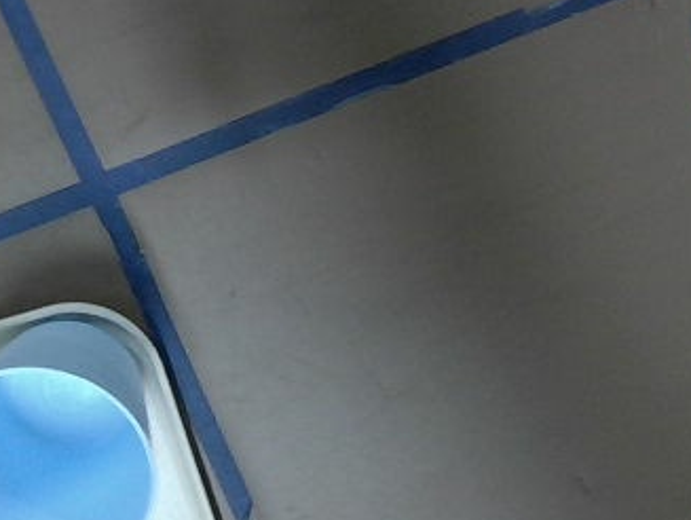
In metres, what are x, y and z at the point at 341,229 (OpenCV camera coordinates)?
(-0.002, -0.012, 0.398)

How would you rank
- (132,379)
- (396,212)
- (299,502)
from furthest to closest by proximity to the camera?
1. (299,502)
2. (396,212)
3. (132,379)

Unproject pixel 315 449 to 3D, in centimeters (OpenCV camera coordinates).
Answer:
(-1.3, 8.1, 42.5)

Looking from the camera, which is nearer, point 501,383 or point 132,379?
point 132,379

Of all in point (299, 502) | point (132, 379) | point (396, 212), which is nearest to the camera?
point (132, 379)

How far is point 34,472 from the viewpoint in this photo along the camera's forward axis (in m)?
0.387

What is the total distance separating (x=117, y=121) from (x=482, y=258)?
0.156 m

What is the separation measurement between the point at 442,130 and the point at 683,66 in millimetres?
97

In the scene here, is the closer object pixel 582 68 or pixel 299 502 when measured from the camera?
pixel 582 68

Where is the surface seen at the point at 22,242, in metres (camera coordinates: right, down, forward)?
(-0.128, -0.007, 0.386)

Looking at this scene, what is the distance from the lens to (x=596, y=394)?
431 millimetres

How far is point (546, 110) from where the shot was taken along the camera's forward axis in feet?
1.289

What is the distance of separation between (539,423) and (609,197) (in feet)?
0.335

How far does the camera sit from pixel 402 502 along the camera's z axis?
436 millimetres

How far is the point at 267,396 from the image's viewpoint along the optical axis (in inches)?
16.38

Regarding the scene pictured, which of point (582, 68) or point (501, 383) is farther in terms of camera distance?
point (501, 383)

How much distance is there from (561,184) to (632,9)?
0.072 metres

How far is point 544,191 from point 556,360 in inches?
2.93

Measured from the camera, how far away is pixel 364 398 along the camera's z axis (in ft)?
1.379

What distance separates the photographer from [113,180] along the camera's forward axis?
1.257 feet

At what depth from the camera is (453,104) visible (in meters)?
0.388

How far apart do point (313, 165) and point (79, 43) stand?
0.100 meters

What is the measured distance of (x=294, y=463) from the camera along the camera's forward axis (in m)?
0.426
